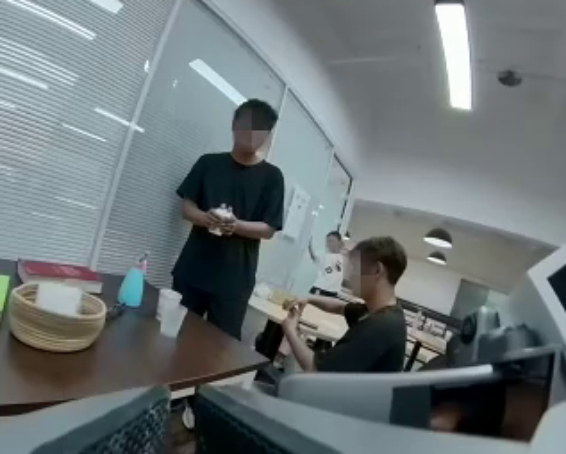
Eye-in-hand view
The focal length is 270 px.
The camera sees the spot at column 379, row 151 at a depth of 3.99 m.
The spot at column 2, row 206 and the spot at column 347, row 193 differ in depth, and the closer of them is the spot at column 2, row 206.
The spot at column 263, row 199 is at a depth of 1.43 m.
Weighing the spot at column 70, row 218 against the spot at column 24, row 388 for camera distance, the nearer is the spot at column 24, row 388.
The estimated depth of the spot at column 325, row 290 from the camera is 3.32 m.
